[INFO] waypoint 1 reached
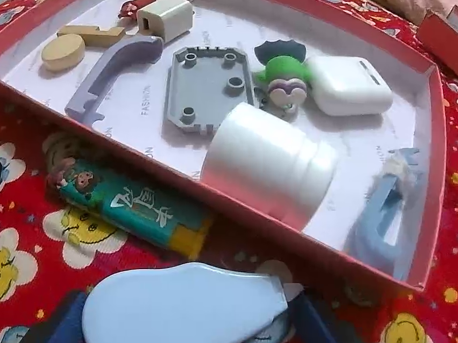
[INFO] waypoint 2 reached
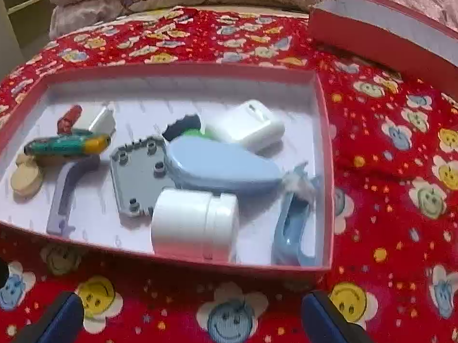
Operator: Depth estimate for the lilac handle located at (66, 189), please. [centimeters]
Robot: Roughly 20.6 centimeters.
